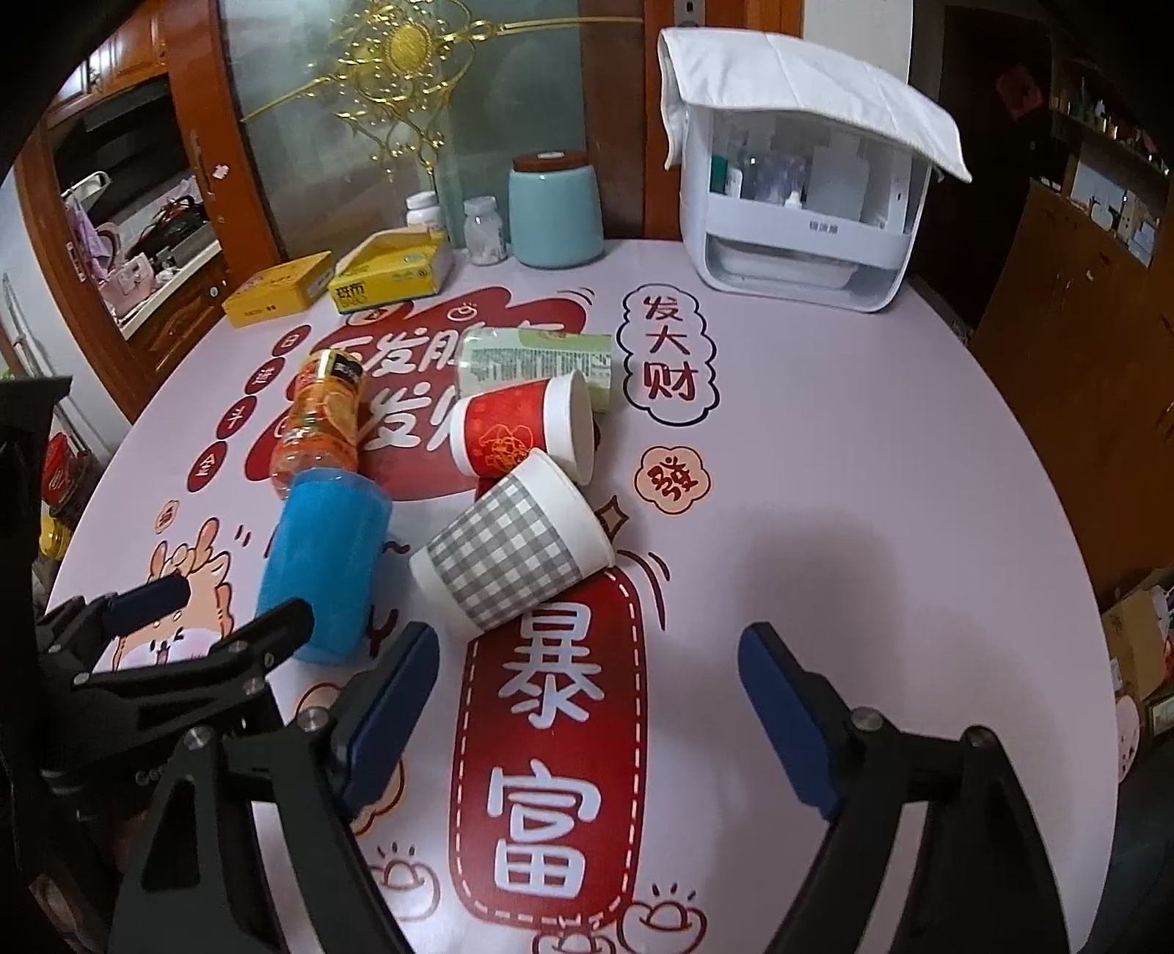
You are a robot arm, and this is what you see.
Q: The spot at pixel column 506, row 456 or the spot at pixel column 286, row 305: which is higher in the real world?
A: The spot at pixel column 506, row 456
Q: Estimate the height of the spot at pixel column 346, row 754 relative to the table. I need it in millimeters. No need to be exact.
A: Approximately 152 mm
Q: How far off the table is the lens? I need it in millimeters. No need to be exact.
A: Approximately 229 mm
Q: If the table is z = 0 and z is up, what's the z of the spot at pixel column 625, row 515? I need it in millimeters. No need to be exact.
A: Approximately 0 mm
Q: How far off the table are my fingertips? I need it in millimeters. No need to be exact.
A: Approximately 102 mm
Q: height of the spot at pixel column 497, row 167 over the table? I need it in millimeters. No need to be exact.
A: Approximately 106 mm
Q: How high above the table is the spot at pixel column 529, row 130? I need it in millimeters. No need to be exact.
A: Approximately 157 mm
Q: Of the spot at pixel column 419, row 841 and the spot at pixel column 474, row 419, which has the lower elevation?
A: The spot at pixel column 419, row 841
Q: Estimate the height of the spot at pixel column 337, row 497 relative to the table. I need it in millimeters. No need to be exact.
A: Approximately 57 mm
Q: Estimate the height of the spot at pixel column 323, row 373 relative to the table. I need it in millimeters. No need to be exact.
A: Approximately 57 mm
